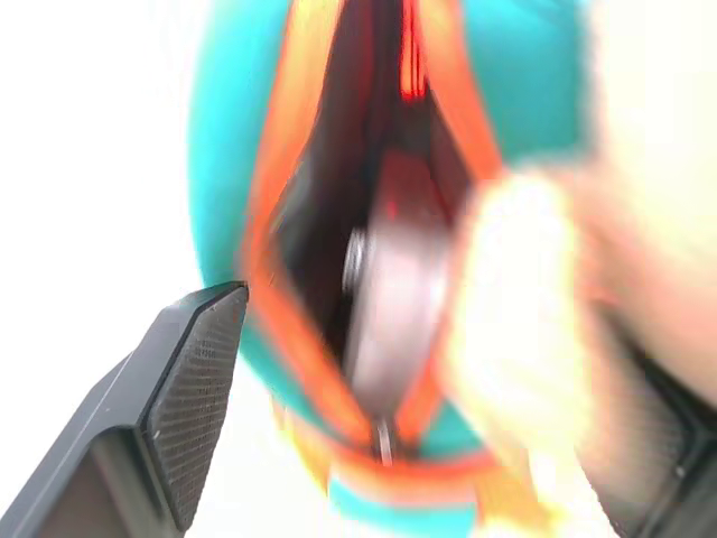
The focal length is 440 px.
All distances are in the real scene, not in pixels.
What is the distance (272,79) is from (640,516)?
10.3cm

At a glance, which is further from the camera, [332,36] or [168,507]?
[332,36]

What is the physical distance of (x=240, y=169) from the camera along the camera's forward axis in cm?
9.9

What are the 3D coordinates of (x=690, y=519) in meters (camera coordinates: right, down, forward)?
(0.046, 0.035, 0.060)

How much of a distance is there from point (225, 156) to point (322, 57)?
0.030 m

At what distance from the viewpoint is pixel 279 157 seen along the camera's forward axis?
0.100m

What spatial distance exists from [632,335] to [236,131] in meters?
0.085

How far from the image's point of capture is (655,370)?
65 millimetres

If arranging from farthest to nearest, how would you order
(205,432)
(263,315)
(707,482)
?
(263,315), (205,432), (707,482)

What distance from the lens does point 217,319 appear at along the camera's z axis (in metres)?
0.085

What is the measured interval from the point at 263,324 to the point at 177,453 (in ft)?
0.208

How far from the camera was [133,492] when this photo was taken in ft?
0.198

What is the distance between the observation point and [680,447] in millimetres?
63

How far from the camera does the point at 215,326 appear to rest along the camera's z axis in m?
0.084

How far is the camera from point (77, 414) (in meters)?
0.061

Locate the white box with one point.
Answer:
(393, 303)

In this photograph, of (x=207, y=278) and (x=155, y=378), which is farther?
(x=207, y=278)

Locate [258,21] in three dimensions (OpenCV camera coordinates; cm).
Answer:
(-2.1, -5.2, 9.2)
